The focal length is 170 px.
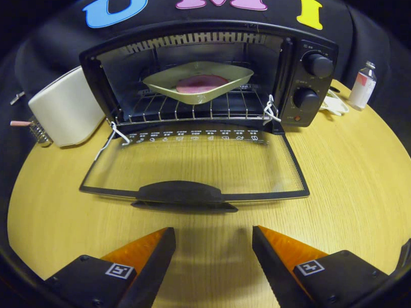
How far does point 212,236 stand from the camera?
157mm

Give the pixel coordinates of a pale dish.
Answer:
(198, 81)

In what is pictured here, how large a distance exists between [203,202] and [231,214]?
0.045 m

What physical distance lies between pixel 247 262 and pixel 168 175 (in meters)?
0.158

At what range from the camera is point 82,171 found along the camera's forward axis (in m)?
0.241

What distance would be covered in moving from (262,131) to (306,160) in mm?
89

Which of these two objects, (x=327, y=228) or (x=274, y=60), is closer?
(x=327, y=228)

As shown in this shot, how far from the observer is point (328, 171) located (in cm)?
19.3

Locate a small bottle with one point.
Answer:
[363,86]

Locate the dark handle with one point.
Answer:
[180, 192]

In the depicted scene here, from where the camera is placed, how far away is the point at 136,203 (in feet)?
0.634

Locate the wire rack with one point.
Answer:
(165, 108)

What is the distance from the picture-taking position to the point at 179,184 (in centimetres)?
16.2

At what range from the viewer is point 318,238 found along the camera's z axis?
0.437 ft

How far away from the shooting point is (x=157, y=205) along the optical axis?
0.188 m

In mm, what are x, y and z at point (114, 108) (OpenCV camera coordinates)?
(-148, -87, 232)

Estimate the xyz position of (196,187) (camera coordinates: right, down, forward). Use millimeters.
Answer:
(-9, 38, 158)

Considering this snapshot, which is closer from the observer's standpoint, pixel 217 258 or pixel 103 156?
pixel 217 258

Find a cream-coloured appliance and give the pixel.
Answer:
(67, 108)

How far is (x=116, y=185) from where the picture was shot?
21.3 centimetres

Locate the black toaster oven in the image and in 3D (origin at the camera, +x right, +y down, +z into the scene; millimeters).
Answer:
(312, 84), at (140, -109, 169)

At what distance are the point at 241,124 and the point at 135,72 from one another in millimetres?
240

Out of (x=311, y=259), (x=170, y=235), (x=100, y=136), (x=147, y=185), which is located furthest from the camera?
(x=100, y=136)
